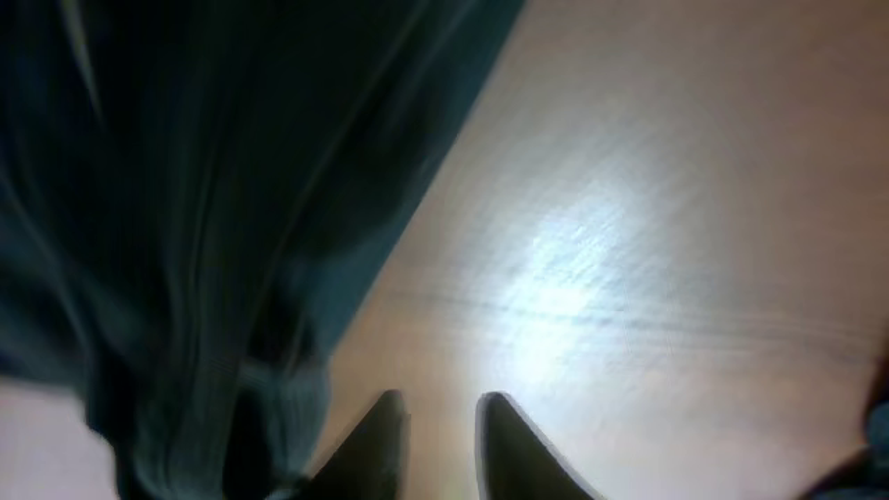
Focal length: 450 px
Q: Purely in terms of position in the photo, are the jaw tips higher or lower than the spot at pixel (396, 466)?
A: Higher
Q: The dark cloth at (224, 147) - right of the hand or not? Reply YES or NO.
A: NO
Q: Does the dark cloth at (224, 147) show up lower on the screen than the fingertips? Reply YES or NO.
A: NO
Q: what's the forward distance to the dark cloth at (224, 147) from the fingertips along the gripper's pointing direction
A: Approximately 0.054 meters
